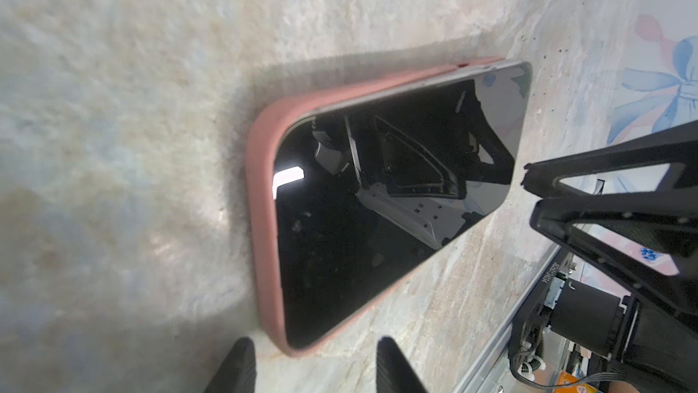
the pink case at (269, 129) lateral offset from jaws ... 1.0 centimeters to the left
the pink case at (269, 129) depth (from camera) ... 7.7 centimeters
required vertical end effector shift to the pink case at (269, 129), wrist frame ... 6.0 centimeters up
